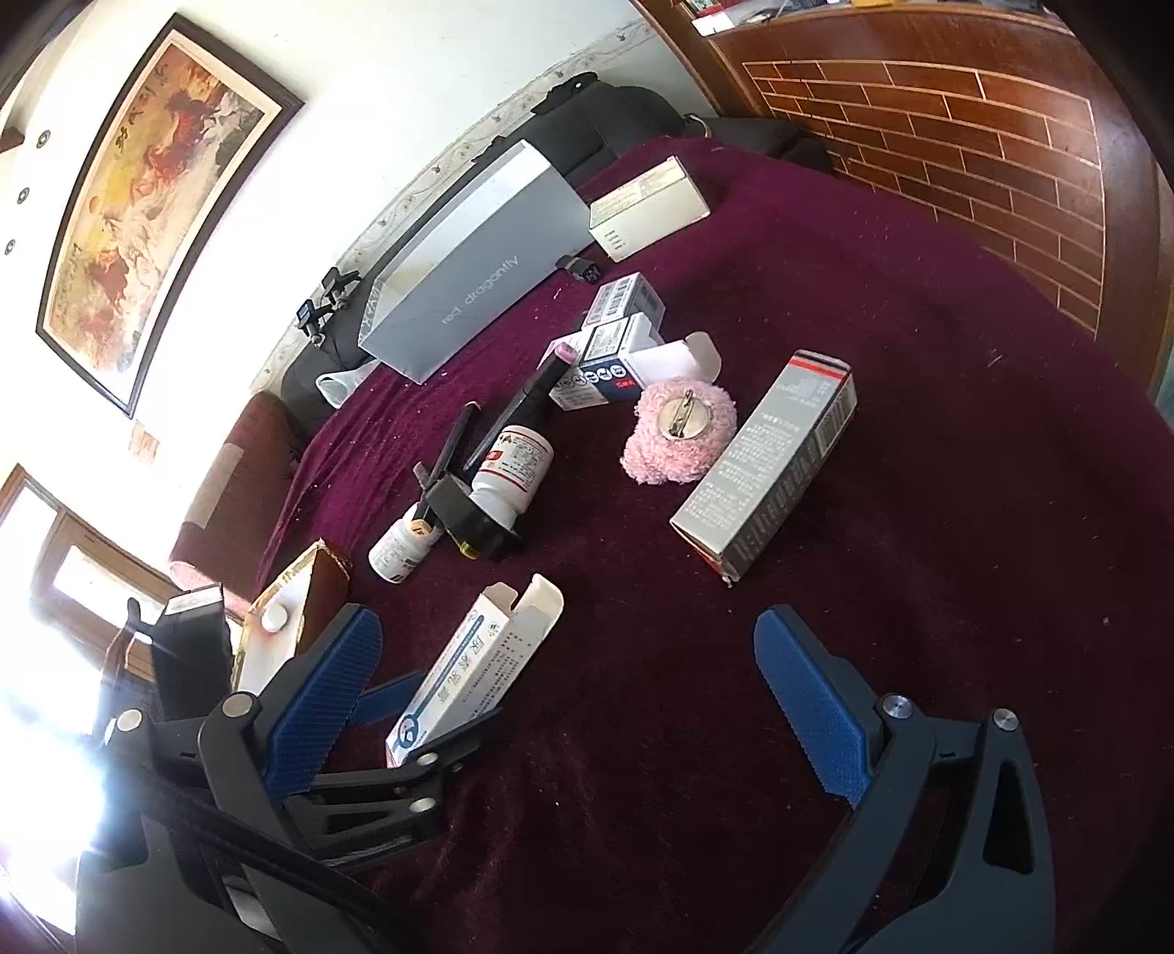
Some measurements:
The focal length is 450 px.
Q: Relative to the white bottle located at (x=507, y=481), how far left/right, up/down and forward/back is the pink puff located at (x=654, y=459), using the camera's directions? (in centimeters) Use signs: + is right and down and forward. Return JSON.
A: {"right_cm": 7.2, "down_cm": -1.0, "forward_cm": -5.1}
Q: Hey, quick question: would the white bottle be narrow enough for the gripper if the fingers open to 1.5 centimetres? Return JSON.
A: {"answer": false}
